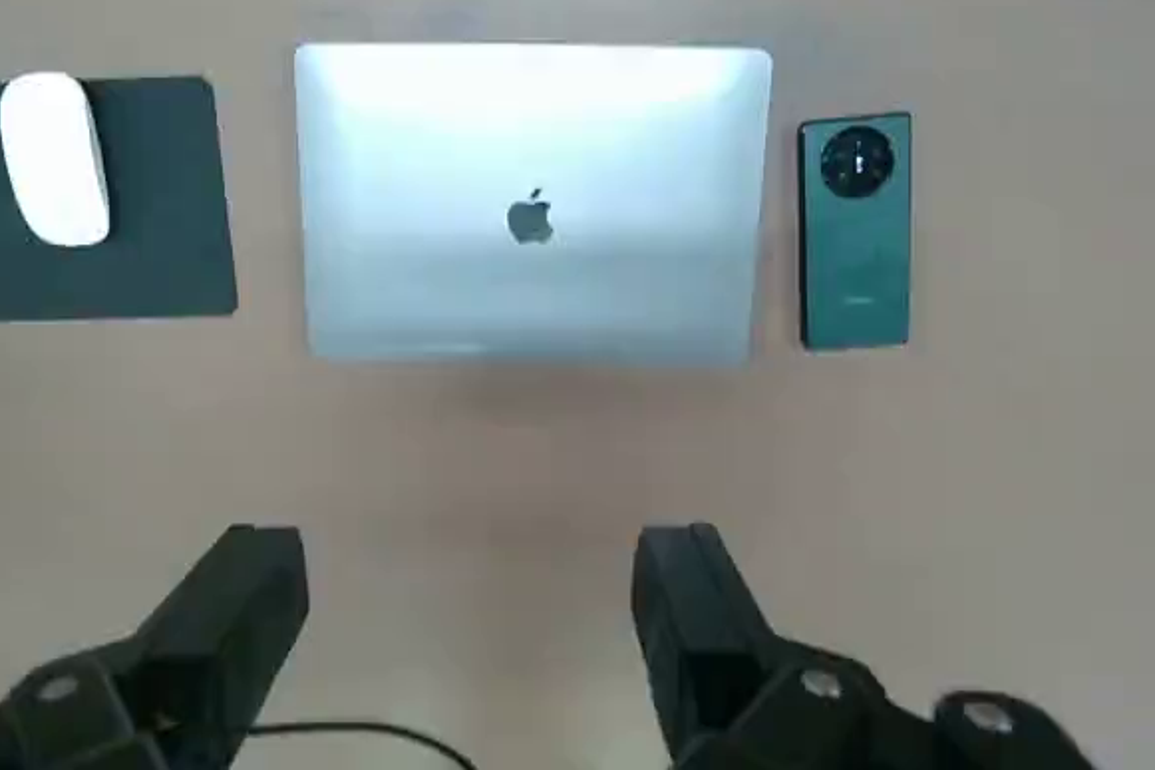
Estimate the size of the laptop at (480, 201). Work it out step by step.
True size ≈ 30.5 cm
Opposite edges: (303, 199), (760, 206)
Size in the image = √((760 − 303)² + (206 − 199)²) = 457 px
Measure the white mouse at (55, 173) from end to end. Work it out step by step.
True size ≈ 11.2 cm
Opposite edges: (36, 74), (70, 246)
Size in the image = √((70 − 36)² + (246 − 74)²) = 175 px
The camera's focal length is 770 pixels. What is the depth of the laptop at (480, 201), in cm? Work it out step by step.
Depth = focal length × true size / size in the image = 770 × 30.5 / 457 = 51.4 cm
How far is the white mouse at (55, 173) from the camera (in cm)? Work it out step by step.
Depth = focal length × true size / size in the image = 770 × 11.2 / 175 = 49.3 cm
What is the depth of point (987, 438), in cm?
55.6
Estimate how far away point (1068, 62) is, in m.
0.494
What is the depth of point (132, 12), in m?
0.497
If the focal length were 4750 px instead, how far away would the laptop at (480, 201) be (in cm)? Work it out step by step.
Depth = focal length × true size / size in the image = 4750 × 30.5 / 457 = 317.0 cm
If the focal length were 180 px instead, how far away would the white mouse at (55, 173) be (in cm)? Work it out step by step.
Depth = focal length × true size / size in the image = 180 × 11.2 / 175 = 11.5 cm
